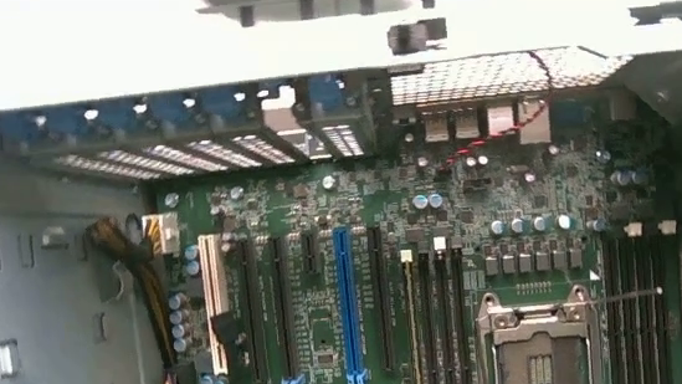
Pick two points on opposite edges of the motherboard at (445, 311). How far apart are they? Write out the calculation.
True span ≈ 31.6 cm
Edge pixels: (174, 327), (677, 298)
Apparent span = √((677 − 174)² + (327 − 298)²) = 504 px
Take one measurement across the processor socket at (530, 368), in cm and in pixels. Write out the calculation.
True span ≈ 7.7 cm
Edge pixels: (478, 373), (601, 363)
Apparent span = √((601 − 478)² + (373 − 363)²) = 123 px
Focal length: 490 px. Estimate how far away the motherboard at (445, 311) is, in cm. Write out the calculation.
Distance from the camera = focal length × true span / apparent span = 490 × 31.6 / 504 = 30.7 cm
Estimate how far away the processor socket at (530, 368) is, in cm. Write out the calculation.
Distance from the camera = focal length × true span / apparent span = 490 × 7.7 / 123 = 30.7 cm
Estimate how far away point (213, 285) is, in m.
0.296
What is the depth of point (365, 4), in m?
0.318
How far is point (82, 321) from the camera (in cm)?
24.0
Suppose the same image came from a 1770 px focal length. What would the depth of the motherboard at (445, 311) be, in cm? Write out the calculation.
Distance from the camera = focal length × true span / apparent span = 1770 × 31.6 / 504 = 111.0 cm
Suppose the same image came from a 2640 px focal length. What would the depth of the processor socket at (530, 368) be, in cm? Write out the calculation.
Distance from the camera = focal length × true span / apparent span = 2640 × 7.7 / 123 = 165.3 cm
